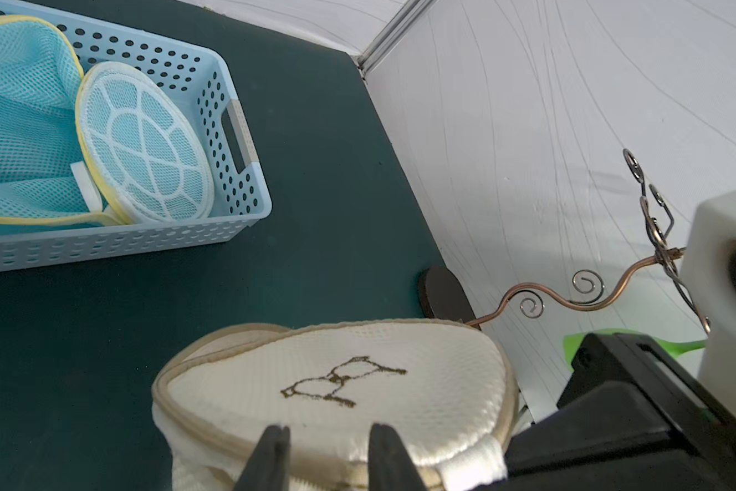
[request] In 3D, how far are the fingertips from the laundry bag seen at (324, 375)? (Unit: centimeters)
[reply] About 5.6 cm
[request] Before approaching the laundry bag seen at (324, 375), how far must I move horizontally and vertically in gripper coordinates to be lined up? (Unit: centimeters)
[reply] Left 0.3 cm, down 2.7 cm
